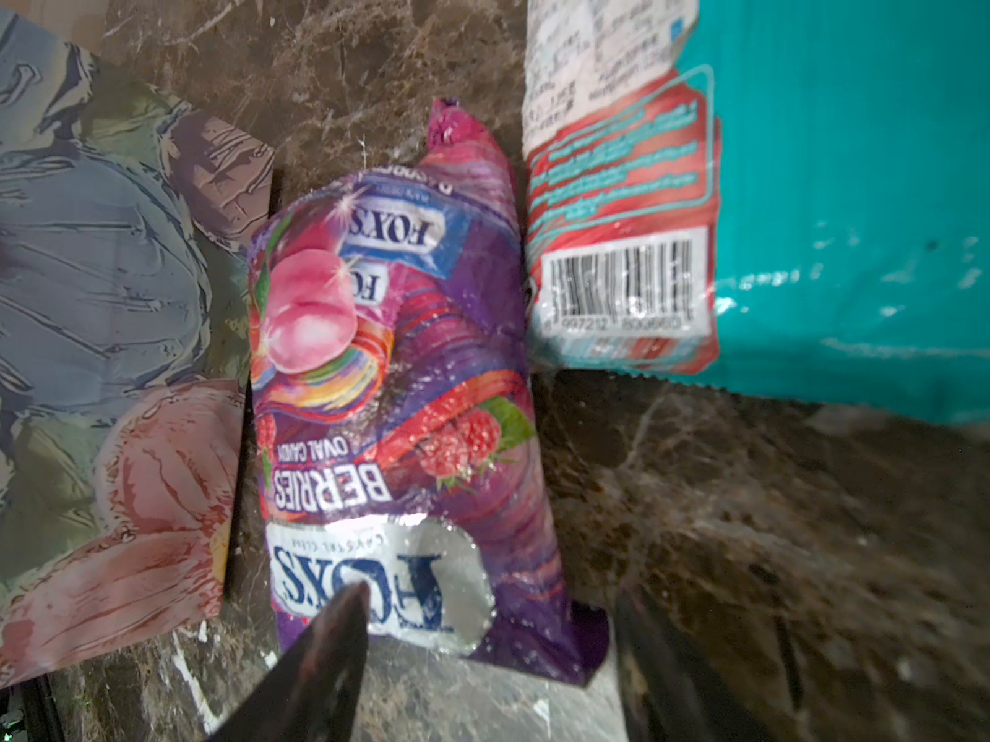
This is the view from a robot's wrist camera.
Q1. Aligning with the teal packet. Lateral correction? Vertical correction? Answer in inches.
A1. Right by 2.0 inches, up by 3.1 inches

Q2. Still short of the paper bag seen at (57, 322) after the jaws advance 4.1 inches straight ahead? Answer yes or no.
A2. No

Q3. how far left or right do the fingers have to go to be in line with the paper bag
Answer in inches.
A3. Left by 5.6 inches

Q4. Can you tell how far the teal packet is from the camera? Answer in inches.
A4. 2.2 inches

